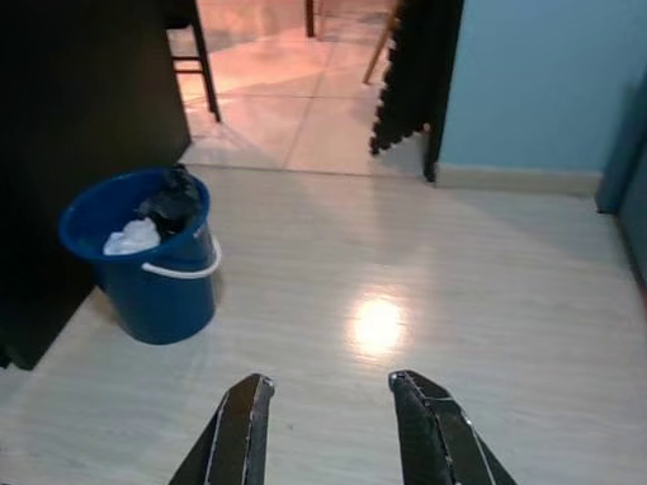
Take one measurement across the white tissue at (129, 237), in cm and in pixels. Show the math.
Physical size ≈ 11.5 cm
Endpoints: (104, 245), (156, 230)
Size in the image = √((156 - 104)² + (245 - 230)²) = 54 px
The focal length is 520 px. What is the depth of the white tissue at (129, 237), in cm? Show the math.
Distance = focal length × physical size / size in the image = 520 × 11.5 / 54 = 110.7 cm
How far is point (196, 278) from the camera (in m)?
1.00
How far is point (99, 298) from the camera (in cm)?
121.6
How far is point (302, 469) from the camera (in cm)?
90.2
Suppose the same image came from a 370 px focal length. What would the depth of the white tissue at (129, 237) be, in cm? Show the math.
Distance = focal length × physical size / size in the image = 370 × 11.5 / 54 = 78.8 cm
